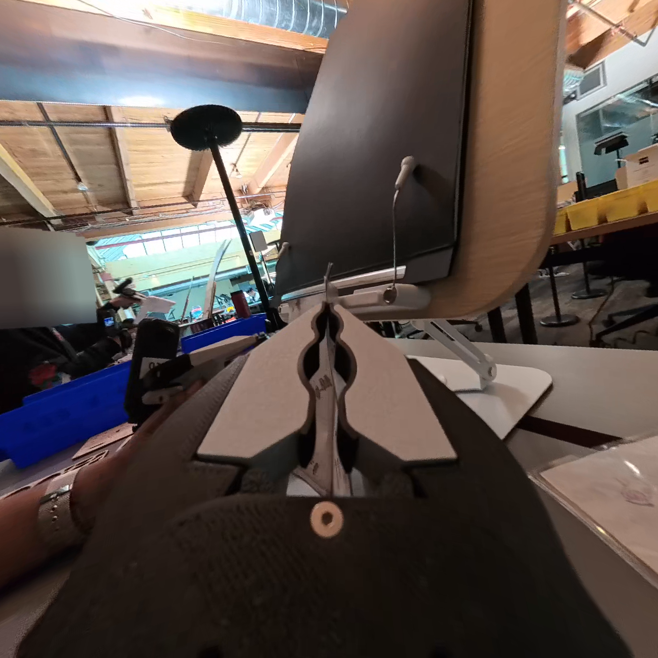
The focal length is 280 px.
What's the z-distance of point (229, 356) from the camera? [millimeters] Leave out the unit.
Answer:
251
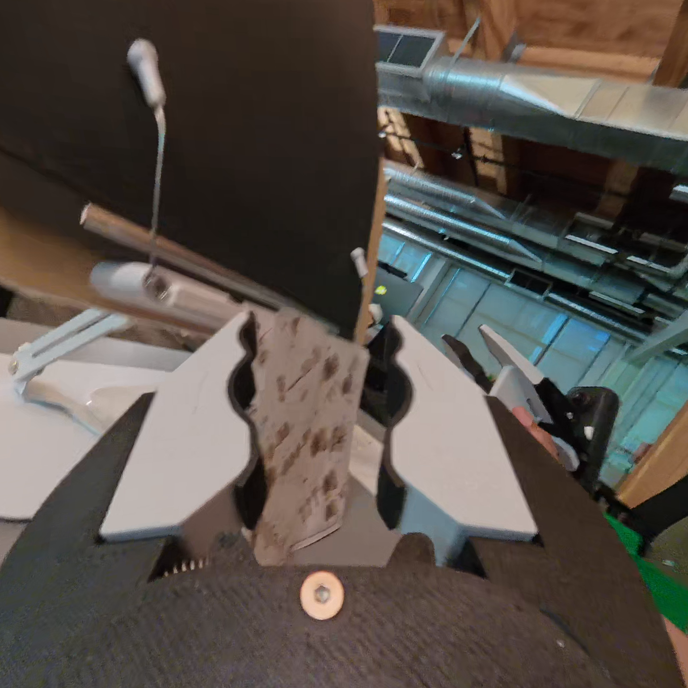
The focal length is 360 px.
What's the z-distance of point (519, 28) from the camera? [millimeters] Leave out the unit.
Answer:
2989
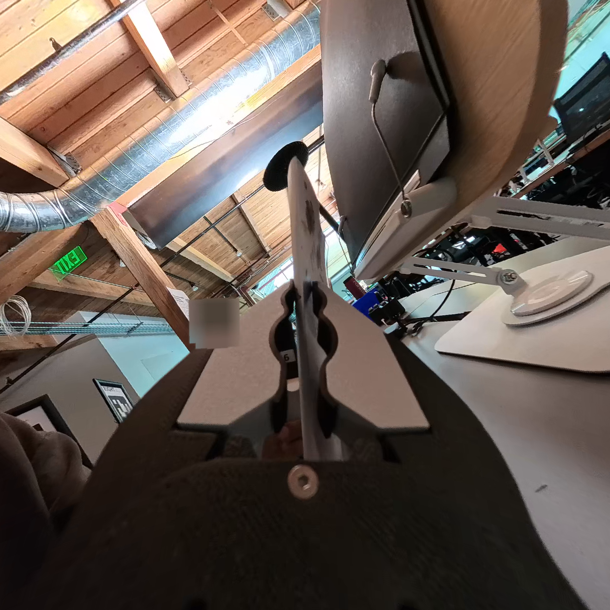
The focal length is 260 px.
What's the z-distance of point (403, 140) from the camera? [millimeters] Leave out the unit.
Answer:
160
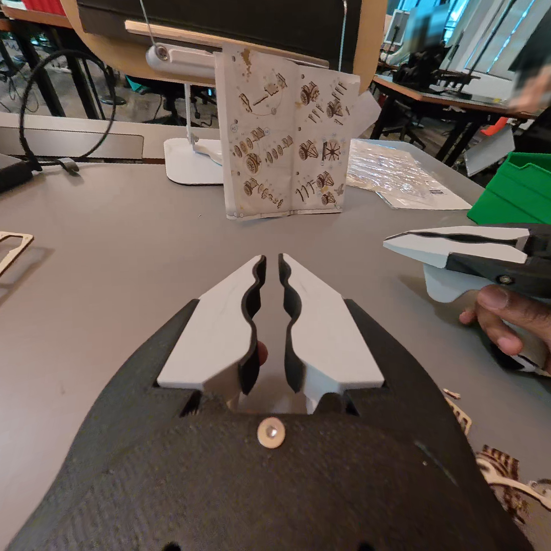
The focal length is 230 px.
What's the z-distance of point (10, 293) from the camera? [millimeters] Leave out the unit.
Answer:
186
